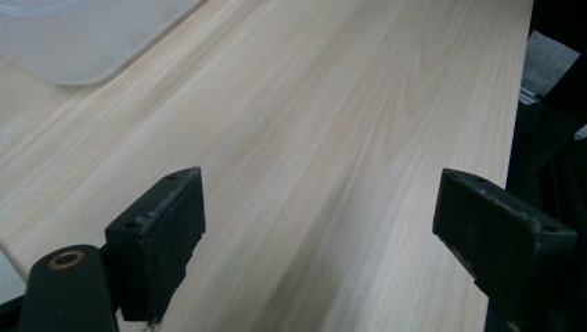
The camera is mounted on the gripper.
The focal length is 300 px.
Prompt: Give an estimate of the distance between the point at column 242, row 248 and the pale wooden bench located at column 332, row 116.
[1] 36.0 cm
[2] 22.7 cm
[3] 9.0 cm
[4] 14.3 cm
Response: 3

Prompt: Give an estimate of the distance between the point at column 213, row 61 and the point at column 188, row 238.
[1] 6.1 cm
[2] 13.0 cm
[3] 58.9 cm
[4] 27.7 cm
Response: 2

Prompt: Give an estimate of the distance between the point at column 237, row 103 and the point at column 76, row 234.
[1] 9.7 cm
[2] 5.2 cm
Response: 1

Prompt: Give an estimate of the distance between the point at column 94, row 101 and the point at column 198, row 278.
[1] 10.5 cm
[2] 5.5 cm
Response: 1

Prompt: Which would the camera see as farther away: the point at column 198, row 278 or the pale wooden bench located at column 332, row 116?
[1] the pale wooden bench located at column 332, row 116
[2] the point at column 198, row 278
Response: 1

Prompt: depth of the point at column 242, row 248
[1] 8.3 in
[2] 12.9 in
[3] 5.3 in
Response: 3

